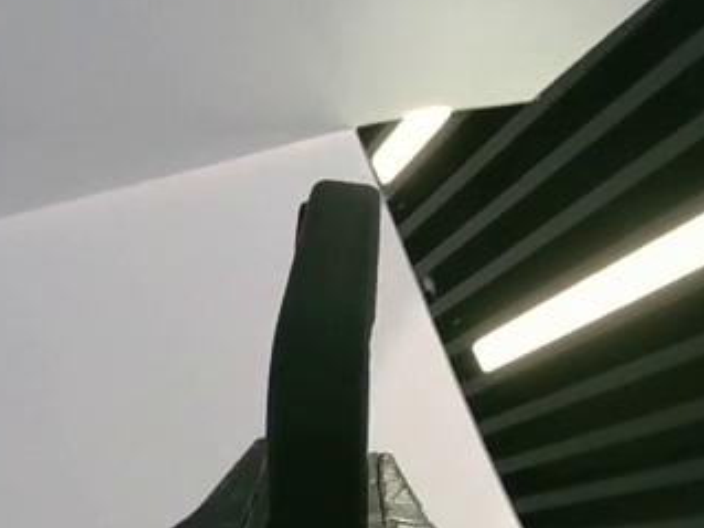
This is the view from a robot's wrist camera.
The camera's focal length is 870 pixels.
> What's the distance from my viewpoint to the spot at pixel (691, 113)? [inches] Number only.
79.1
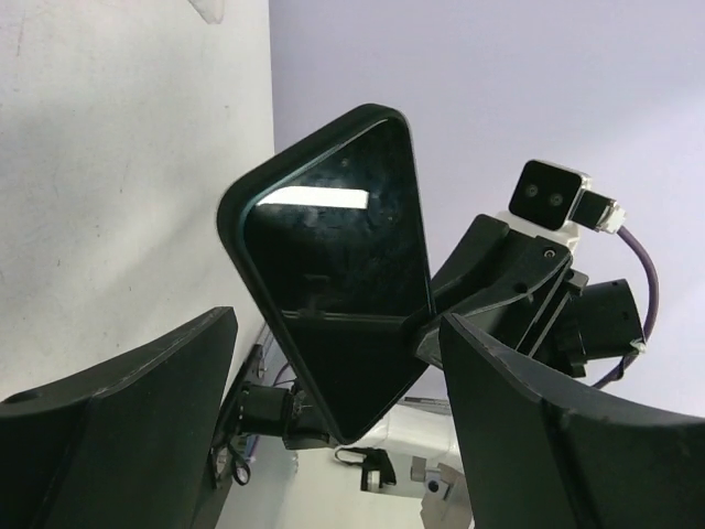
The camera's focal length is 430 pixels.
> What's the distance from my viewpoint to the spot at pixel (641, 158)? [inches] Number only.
26.5
